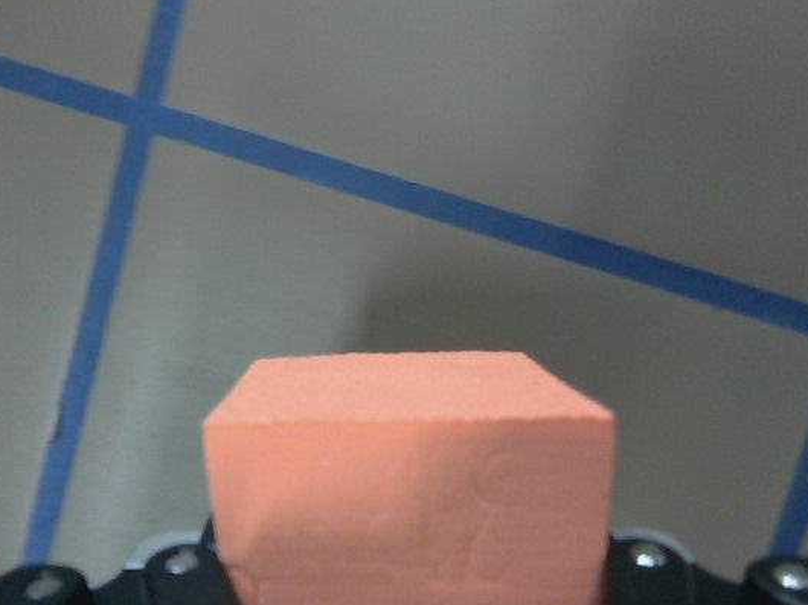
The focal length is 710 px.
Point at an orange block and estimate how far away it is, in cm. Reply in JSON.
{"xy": [410, 502], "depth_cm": 9.8}
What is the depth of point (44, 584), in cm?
10.6
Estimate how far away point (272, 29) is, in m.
0.234
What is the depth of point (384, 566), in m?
0.100
